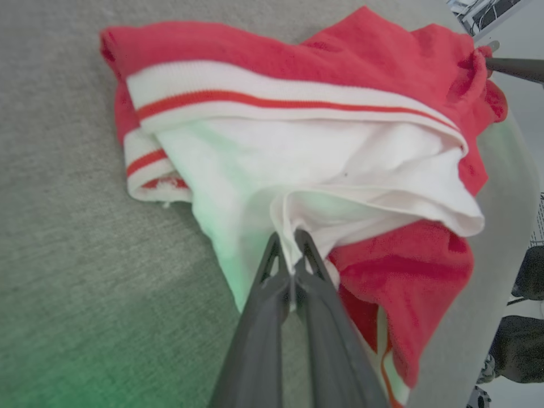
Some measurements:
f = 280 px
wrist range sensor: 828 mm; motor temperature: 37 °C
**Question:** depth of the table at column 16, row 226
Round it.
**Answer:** approx. 4 in

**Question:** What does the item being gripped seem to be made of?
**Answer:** soft fabric

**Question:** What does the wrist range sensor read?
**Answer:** The wrist range sensor reads 828 mm.

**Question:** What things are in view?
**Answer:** red and white garment, grey surface, gripper fingers, robot parts

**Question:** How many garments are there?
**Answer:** one

